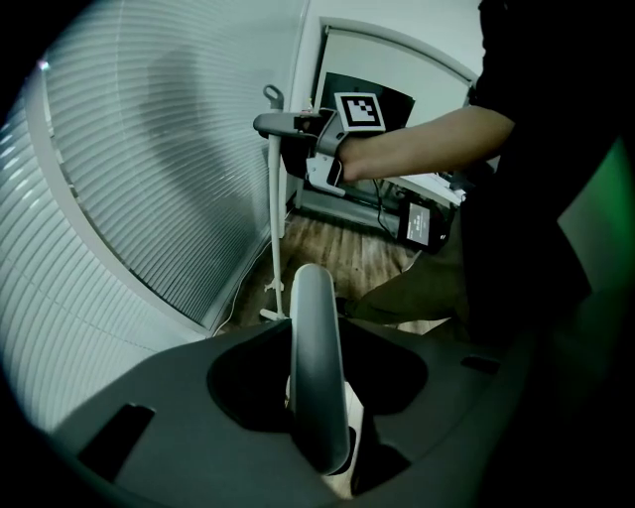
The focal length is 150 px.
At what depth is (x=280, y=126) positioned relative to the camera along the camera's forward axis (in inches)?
7.04

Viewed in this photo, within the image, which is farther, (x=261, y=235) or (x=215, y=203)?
(x=261, y=235)

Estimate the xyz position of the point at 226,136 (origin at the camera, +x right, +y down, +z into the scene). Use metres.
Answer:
(-0.343, -0.446, 0.439)

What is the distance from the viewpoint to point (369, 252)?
4.238 ft

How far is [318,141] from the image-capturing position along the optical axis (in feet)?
0.599

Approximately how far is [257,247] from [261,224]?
167 mm

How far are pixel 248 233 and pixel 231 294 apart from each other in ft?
1.265

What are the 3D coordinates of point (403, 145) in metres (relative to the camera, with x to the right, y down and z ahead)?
(0.114, -0.140, 0.154)

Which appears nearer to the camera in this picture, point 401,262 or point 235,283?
point 235,283

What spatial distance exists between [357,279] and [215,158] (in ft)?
3.576

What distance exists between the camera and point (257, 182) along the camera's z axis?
30.94 inches

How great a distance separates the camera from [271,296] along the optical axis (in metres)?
0.882

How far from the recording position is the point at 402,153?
0.160m

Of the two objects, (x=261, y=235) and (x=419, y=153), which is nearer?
(x=419, y=153)

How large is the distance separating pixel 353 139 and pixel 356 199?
1586 millimetres

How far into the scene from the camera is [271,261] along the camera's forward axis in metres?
1.045

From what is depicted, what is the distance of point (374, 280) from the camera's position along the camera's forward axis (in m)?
1.107

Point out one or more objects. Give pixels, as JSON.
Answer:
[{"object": "grey dustpan handle", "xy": [312, 326]}]
